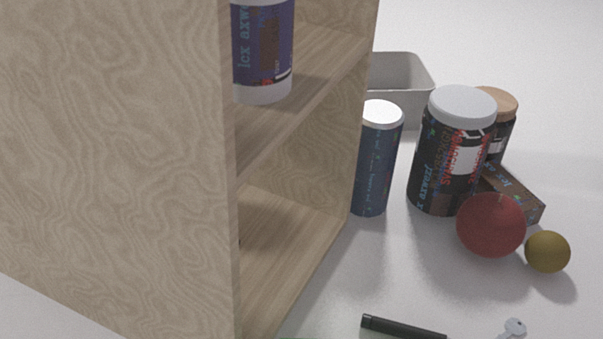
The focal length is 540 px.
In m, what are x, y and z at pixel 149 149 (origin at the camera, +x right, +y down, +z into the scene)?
(-0.091, -0.012, 0.321)

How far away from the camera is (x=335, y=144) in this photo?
1.822 ft

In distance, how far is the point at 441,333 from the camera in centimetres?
49.8

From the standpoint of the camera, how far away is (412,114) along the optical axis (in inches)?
29.90

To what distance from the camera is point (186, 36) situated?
25.8 cm

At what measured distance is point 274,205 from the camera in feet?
2.051

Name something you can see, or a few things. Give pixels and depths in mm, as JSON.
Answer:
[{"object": "can", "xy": [376, 158], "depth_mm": 570}, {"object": "ball", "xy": [547, 251], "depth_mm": 550}, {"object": "marker", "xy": [407, 331], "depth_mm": 497}, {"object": "jar", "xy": [451, 148], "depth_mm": 571}]

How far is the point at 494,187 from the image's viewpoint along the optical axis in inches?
25.19

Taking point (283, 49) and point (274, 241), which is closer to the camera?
point (283, 49)

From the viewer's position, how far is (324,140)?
1.835 ft

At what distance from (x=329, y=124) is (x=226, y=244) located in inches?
9.39

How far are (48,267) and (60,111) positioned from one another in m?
0.203

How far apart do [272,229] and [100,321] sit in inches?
7.71

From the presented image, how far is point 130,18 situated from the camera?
269 mm

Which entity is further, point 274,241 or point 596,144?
point 596,144

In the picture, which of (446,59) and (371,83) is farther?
(446,59)

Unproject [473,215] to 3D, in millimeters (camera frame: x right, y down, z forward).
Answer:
(179, 48, 561)

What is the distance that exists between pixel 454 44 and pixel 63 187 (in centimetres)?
80.7
